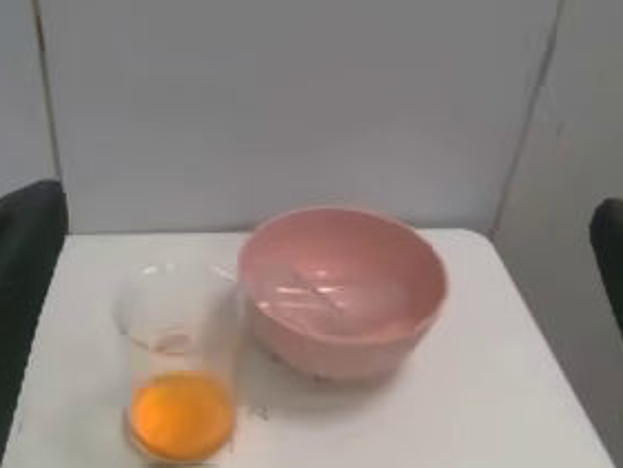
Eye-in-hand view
**What is the direct line distance between the point at column 209, row 112 and the pink bowl seen at column 346, row 293?**
about 18.3 centimetres

**Kindly provide the distance between the point at column 346, row 240 and the point at column 353, row 269.**
about 2.4 centimetres

**Q: distance between the point at column 340, row 307 and the point at column 333, row 176?**
about 13.1 centimetres

**What distance is the pink bowl seen at column 346, row 293 from the camera at?**
about 57.3 centimetres

